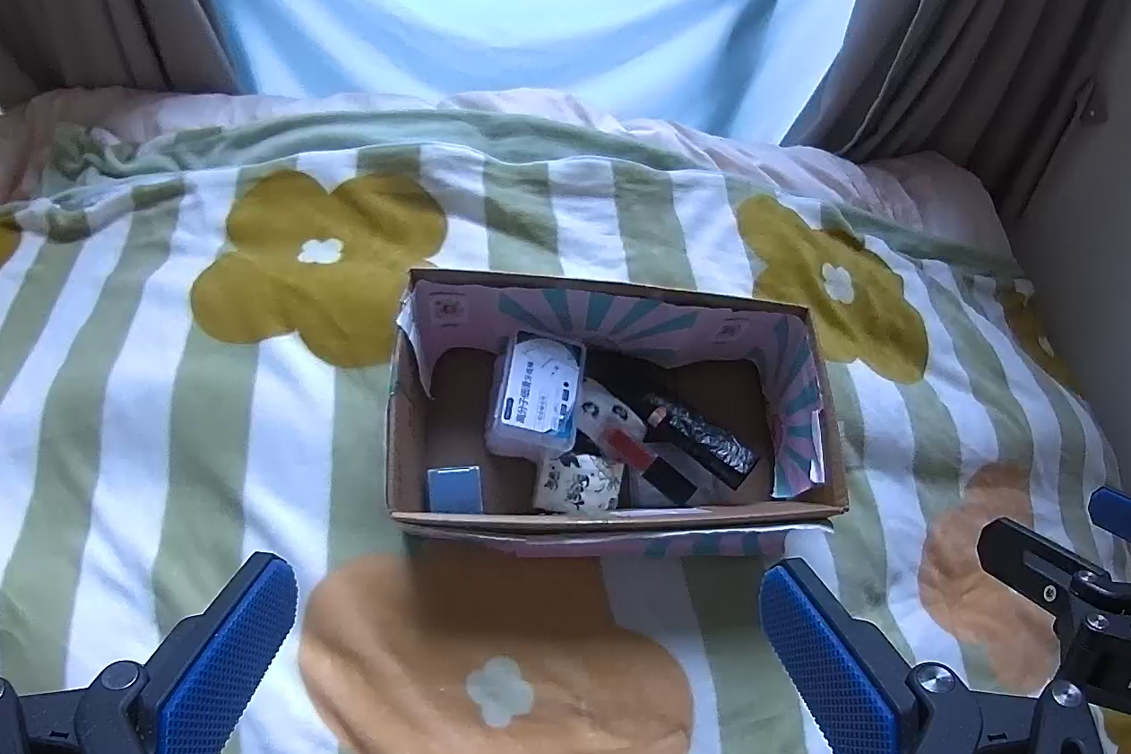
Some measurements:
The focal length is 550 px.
Tell which is farther away: the open cardboard box or the blue label.

The blue label.

I'd like to know the width of the blue label.

53 millimeters.

Can you tell how far the red-and-black lipstick is from the camera?

404 millimeters.

Estimate depth: the patterned white roll.

410 millimeters.

Tell me how far into the scene the striped quilt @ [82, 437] sits, measured from the camera.

358 millimeters.

What is the depth value of the black glittery tube?

410 millimeters.

